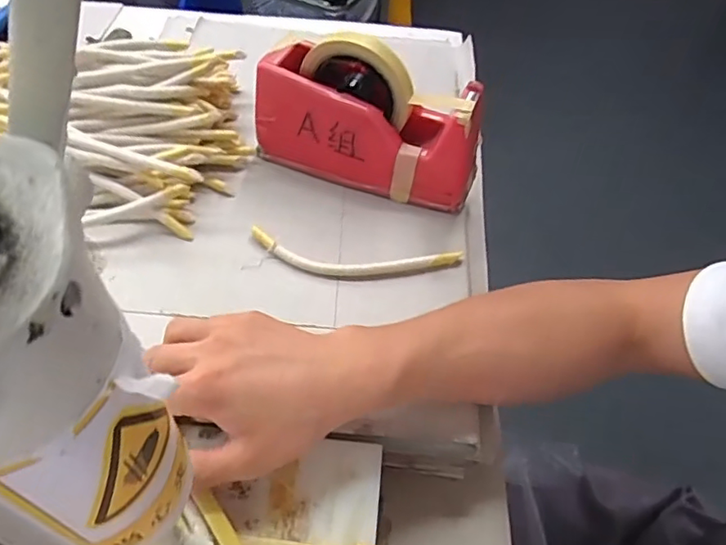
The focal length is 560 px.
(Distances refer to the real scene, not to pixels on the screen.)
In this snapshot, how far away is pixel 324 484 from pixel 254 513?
45 mm

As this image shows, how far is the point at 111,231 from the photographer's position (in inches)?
18.62

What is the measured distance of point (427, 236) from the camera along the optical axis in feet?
1.585

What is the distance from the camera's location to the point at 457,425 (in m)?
0.384

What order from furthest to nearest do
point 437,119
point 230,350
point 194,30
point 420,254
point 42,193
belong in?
point 194,30
point 437,119
point 420,254
point 230,350
point 42,193

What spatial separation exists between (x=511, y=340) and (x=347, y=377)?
0.378 ft

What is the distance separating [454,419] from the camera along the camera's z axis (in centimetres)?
38.3

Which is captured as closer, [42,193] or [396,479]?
[42,193]

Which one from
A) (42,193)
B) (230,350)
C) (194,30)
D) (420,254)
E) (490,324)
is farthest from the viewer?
(194,30)

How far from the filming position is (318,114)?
478 mm

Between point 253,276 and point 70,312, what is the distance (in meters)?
0.338

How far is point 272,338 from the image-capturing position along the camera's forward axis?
346mm

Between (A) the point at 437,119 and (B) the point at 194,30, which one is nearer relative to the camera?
(A) the point at 437,119

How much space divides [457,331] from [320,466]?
12.4 cm

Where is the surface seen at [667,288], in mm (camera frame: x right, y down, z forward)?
(218, 11, 402)

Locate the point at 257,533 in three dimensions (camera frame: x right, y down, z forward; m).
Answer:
(-0.063, 0.156, 0.336)

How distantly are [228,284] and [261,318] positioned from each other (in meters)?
0.098

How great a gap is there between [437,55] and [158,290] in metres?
0.471

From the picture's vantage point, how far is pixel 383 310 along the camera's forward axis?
17.44 inches

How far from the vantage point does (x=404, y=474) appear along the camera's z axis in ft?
1.366

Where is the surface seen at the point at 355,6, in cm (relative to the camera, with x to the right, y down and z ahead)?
(-2.0, -68.4, 145.0)

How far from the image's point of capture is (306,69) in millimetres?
474

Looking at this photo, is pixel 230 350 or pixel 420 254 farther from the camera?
pixel 420 254
